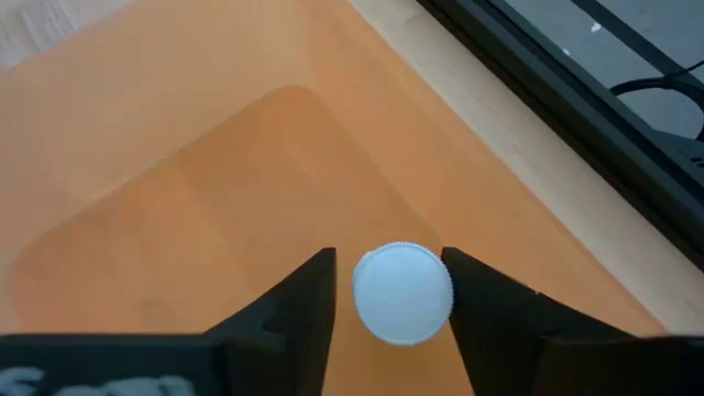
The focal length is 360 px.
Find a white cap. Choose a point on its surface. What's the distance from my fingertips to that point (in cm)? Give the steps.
Where the fingertips would meet: at (388, 260), depth ~ 10.9 cm
White cap: at (402, 282), depth ~ 9.1 cm
Forward = object depth - fingertip depth = 9.1 - 10.9 = -1.8 cm
Right of the fingertips ~ 0.2 cm
Down from the fingertips ~ 0.3 cm
Straight-line distance = sqrt(forward**2 + right**2 + down**2) = sqrt((-1.8)**2 + 0.2**2 + 0.3**2) = 1.8 cm
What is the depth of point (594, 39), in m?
1.18
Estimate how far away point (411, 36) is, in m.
0.19
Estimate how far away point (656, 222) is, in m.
0.15
